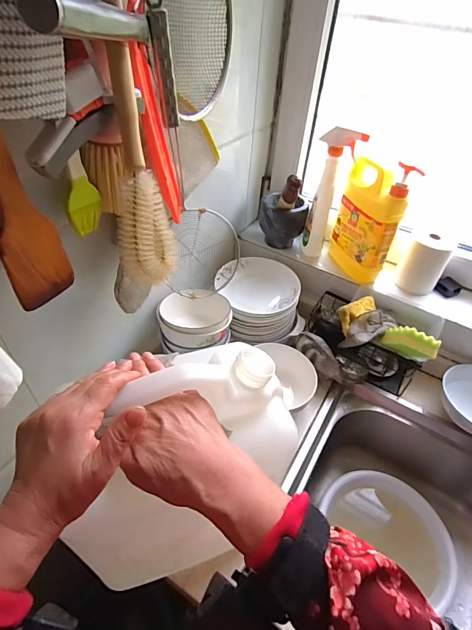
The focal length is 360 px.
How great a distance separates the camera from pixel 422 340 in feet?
2.024

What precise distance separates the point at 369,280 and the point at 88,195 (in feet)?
1.871

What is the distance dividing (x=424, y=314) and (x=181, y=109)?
568 mm

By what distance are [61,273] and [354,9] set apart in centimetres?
68.1

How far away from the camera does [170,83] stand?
40.8cm

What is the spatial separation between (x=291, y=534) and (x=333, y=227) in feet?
2.225

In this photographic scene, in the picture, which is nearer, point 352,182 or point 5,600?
point 5,600

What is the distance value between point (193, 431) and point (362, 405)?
56.3 cm

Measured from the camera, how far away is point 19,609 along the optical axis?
0.241 meters

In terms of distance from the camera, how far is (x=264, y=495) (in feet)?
0.875

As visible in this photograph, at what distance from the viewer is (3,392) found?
0.230m

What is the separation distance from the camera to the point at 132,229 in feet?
1.243

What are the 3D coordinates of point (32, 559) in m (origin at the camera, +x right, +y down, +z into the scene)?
(-0.138, 0.166, 0.247)

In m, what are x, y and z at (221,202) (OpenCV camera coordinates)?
(-0.029, -0.232, 0.746)

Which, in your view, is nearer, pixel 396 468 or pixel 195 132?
pixel 195 132

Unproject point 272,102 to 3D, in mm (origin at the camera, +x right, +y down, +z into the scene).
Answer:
(77, -447, 764)

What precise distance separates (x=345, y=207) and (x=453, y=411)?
0.433m

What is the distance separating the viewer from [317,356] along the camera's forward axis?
2.336ft

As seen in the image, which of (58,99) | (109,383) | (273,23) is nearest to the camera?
(58,99)

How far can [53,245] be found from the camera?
1.259ft

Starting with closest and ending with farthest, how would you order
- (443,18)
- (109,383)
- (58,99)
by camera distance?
(58,99) → (109,383) → (443,18)

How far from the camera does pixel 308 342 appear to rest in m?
0.738

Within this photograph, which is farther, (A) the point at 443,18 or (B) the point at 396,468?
(B) the point at 396,468
